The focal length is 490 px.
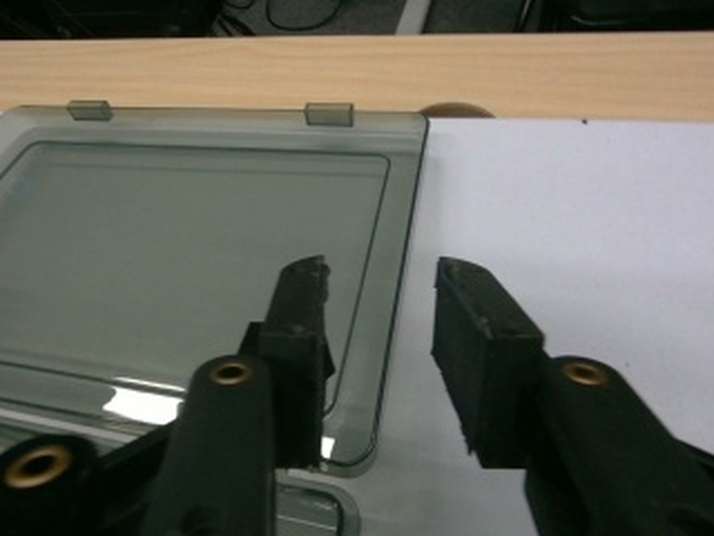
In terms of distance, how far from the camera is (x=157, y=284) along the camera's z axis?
173 millimetres

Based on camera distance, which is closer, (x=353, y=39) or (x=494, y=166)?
(x=494, y=166)

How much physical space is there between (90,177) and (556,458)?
0.224 meters

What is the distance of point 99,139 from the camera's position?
23.3 centimetres

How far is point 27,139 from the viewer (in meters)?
0.241

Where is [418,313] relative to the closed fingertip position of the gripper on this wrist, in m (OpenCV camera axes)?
(0.015, 0.007, 0.050)

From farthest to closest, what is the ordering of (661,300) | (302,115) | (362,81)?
(362,81) > (302,115) > (661,300)

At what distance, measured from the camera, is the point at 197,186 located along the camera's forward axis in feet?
0.676

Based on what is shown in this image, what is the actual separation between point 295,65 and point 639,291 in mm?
218

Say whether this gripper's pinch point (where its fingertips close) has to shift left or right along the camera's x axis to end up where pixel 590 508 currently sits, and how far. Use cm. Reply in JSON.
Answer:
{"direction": "right", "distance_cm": 2.0}

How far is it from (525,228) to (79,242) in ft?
0.564

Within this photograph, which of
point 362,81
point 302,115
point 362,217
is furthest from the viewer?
point 362,81

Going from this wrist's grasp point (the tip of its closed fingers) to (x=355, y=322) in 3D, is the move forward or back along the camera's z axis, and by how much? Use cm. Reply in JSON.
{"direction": "forward", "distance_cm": 4.9}

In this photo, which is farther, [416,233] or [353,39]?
[353,39]

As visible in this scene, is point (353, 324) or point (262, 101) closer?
point (353, 324)

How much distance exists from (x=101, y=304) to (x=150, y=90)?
17.3 centimetres

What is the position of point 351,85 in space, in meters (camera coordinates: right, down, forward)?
(-0.003, -0.100, 0.266)

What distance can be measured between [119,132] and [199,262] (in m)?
0.103

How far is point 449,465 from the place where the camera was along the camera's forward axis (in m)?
0.137

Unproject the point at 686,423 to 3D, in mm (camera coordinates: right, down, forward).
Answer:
(90, 42, 135)

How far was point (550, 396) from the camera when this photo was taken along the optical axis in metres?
0.068

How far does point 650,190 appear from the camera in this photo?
0.576 ft

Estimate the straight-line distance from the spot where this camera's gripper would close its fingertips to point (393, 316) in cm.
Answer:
5.0

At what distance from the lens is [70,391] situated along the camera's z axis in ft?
0.486

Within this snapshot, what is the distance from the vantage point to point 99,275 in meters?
0.178

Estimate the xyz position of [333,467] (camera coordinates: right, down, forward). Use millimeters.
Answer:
(-7, 57, 137)

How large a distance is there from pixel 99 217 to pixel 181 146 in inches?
1.97
